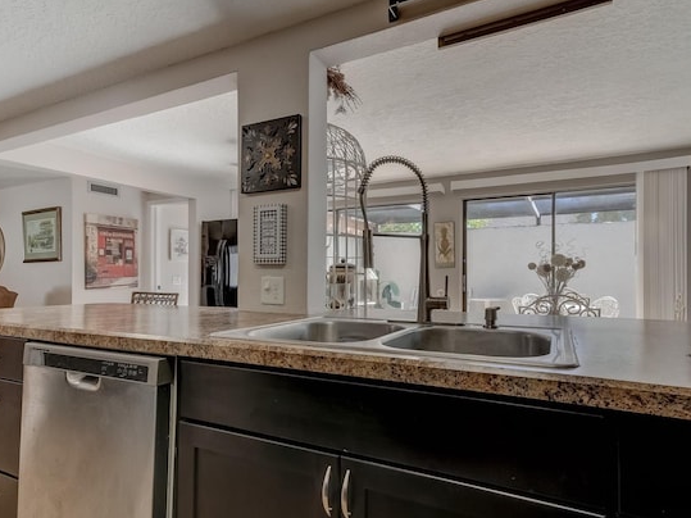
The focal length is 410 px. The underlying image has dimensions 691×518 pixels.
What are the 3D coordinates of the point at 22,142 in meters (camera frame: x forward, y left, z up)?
(2.93, 2.27, 0.82)

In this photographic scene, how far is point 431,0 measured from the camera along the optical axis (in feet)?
4.75

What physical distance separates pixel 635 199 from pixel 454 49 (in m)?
3.56

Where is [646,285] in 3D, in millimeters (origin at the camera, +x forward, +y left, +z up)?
(4203, -3135, -272)

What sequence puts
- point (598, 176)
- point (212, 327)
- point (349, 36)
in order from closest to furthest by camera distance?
point (212, 327) → point (349, 36) → point (598, 176)

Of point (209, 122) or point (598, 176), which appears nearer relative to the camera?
point (209, 122)

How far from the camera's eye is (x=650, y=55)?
7.04 feet

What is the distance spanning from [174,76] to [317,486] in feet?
6.51

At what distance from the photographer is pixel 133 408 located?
105cm

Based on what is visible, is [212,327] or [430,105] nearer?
[212,327]

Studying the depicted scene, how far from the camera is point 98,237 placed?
490 cm

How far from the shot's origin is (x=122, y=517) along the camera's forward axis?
1.07m

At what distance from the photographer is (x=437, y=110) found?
2.98 metres

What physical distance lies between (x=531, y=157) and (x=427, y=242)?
3.57 metres

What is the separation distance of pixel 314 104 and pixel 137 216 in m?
4.62

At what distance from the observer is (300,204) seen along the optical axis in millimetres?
1692

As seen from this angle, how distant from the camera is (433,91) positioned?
2642mm

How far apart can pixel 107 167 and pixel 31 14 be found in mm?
2758

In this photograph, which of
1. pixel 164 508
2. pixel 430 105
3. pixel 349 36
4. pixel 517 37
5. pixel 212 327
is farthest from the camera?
pixel 430 105

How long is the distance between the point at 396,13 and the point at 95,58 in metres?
1.49

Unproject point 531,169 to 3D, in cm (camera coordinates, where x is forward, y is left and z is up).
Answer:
(475, -217, 104)

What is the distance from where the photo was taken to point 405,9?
1.50 metres

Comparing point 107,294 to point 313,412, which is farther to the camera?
point 107,294
